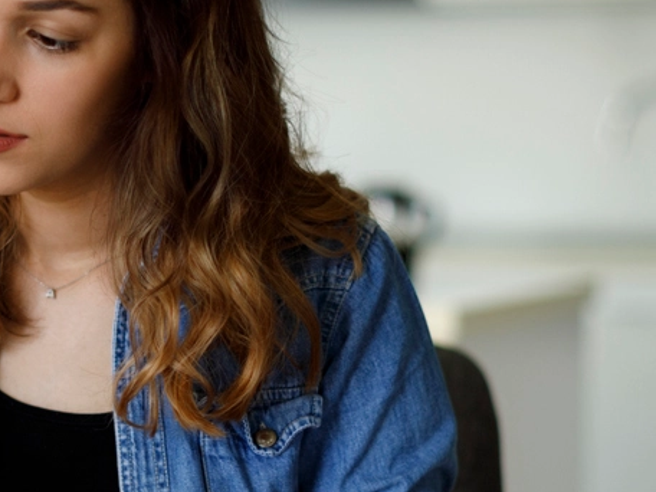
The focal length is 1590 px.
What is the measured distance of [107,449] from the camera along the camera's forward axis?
49.5 inches

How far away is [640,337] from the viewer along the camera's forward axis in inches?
149

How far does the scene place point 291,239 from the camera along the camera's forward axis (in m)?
1.32

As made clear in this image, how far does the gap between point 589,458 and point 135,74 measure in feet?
9.14

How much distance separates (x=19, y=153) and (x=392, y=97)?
335 centimetres

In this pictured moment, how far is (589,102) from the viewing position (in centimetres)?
440

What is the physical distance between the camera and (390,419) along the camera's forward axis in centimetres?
126

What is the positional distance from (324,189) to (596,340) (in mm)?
2522

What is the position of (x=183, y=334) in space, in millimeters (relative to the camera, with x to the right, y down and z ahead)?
(-116, 71, 1273)

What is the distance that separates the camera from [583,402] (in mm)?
3854

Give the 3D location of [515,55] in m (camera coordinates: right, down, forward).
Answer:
(0.51, -0.52, 4.43)

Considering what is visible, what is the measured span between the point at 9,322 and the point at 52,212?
102 millimetres

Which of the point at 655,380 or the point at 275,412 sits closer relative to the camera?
the point at 275,412

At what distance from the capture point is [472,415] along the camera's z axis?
1461 millimetres

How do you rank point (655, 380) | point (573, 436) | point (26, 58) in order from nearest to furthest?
point (26, 58) → point (573, 436) → point (655, 380)

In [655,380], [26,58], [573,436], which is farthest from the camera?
[655,380]

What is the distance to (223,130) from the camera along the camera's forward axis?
51.8 inches

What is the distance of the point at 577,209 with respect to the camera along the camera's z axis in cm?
443

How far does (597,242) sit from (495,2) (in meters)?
0.71

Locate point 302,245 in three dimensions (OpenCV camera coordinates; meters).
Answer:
(-0.02, 0.00, 1.32)

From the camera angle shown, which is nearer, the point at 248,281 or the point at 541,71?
the point at 248,281

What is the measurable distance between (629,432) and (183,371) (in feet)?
9.00
